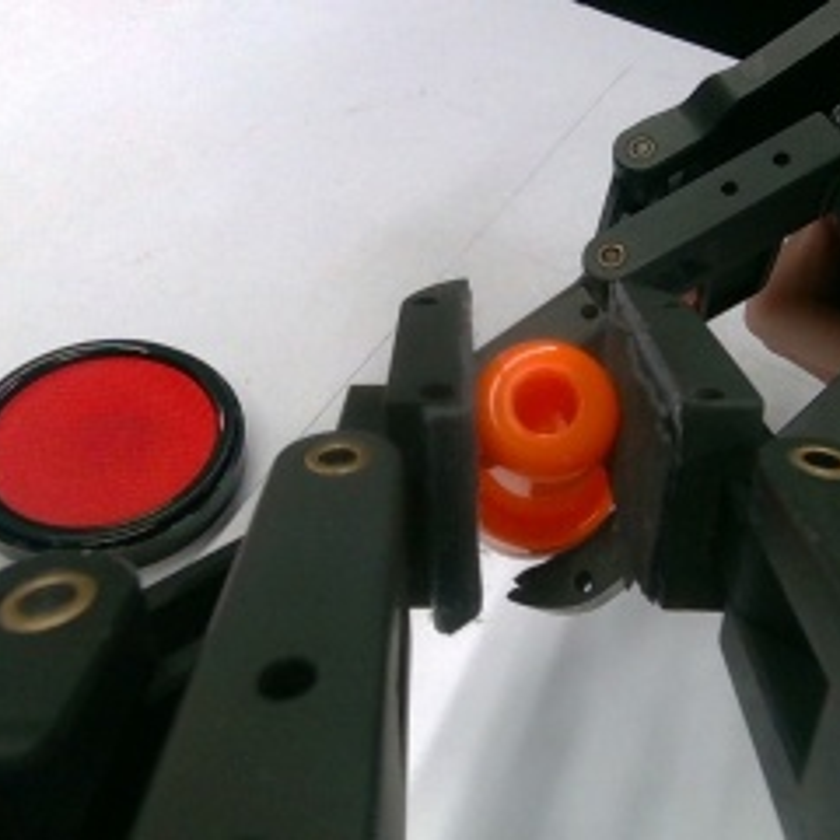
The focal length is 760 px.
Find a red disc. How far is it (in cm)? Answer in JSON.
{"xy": [103, 435], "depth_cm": 19.5}
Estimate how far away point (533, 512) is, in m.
0.105
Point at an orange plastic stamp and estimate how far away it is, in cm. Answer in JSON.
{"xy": [544, 393], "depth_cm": 10.2}
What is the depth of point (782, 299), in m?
0.177
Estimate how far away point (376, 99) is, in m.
0.345
